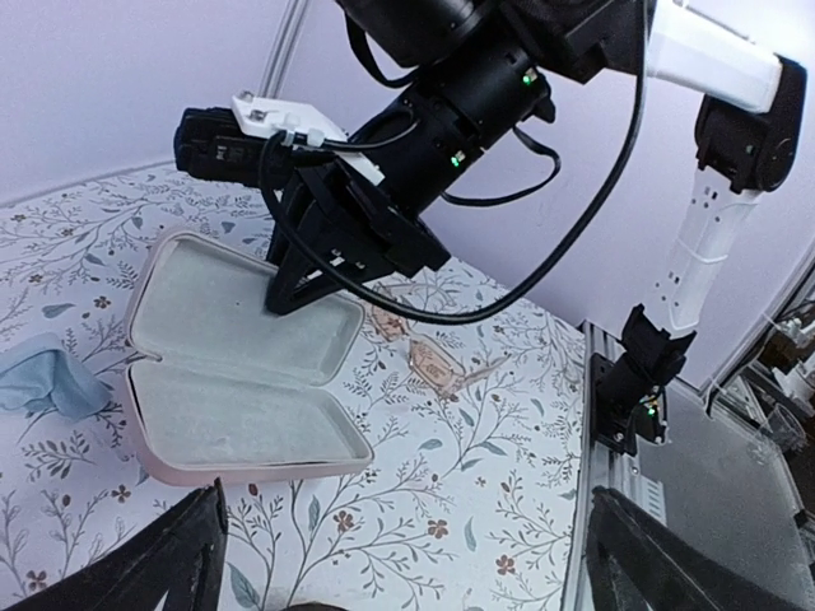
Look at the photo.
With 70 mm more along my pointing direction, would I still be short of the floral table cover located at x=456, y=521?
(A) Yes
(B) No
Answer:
A
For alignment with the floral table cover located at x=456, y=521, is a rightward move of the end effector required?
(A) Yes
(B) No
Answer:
A
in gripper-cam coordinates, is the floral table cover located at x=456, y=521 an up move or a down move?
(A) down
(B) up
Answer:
A
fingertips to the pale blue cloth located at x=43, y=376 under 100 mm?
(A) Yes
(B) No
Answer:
B
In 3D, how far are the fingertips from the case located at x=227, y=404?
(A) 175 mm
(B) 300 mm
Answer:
A
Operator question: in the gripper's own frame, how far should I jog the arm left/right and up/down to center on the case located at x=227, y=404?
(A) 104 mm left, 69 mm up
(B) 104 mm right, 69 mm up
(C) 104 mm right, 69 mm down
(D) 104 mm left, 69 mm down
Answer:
D
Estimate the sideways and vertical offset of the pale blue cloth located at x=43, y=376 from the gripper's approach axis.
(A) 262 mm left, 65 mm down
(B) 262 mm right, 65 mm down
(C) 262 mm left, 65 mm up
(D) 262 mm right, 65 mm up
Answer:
A
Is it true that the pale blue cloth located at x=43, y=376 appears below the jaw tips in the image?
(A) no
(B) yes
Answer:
A
